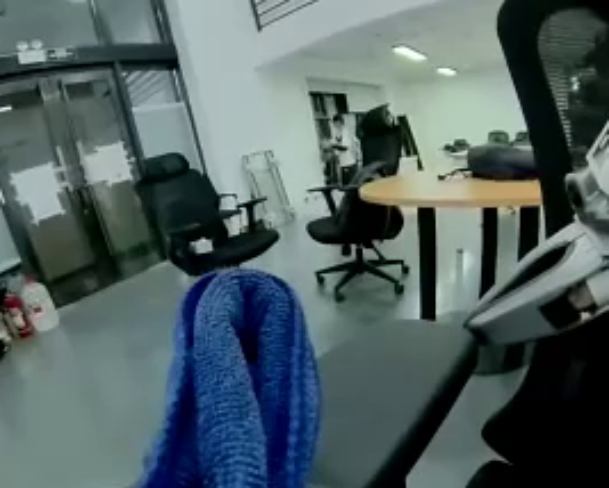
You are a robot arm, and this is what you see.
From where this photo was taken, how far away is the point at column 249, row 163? 15.0 ft.
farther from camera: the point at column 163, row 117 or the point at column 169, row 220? The point at column 163, row 117.
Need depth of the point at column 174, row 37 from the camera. 12.9 ft.
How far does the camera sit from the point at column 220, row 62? 13.8 ft.
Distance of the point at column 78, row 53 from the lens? 9.9 ft.
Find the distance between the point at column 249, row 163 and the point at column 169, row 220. 9.1 ft.
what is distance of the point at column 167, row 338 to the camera 6.4 ft.
